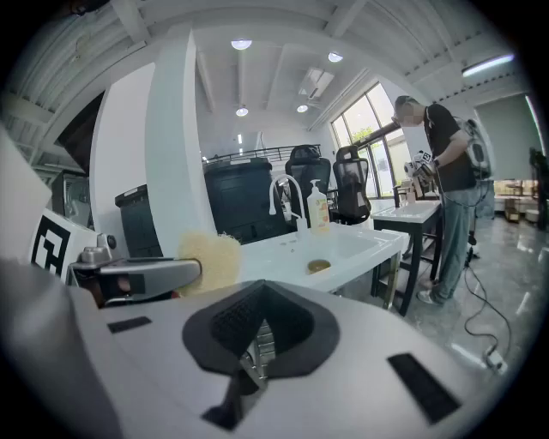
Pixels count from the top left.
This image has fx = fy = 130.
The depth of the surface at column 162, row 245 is 45.6 cm.
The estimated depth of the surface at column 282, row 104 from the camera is 466.3 cm.
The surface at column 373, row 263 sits 33.9 cm from the camera.
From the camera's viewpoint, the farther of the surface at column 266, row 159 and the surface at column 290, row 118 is the surface at column 290, row 118.
